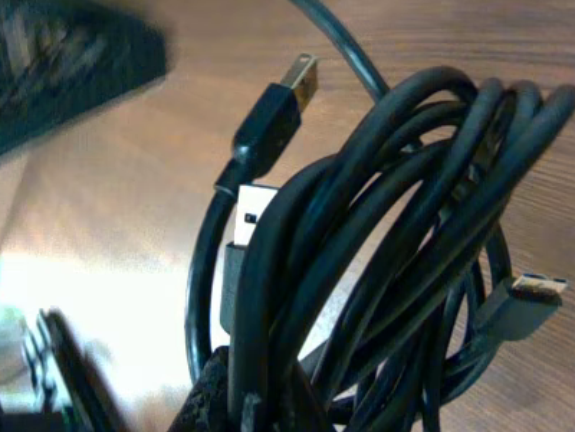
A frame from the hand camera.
**Question:** How far is pixel (568, 362) from where the picture was taken (inches)?
**Answer:** 7.3 inches

**Question:** Is pixel (518, 385) or pixel (147, 318) the nearer one?
**Answer:** Pixel (518, 385)

**Question:** What's the z-distance of pixel (102, 91) from the camera (inches)?
**Answer:** 5.0 inches

**Question:** Pixel (174, 287) and pixel (485, 385): which is further from the camera?
**Answer:** Pixel (174, 287)

**Question:** what is distance of pixel (480, 69) to the camera
Answer in inches.
**Answer:** 9.3 inches

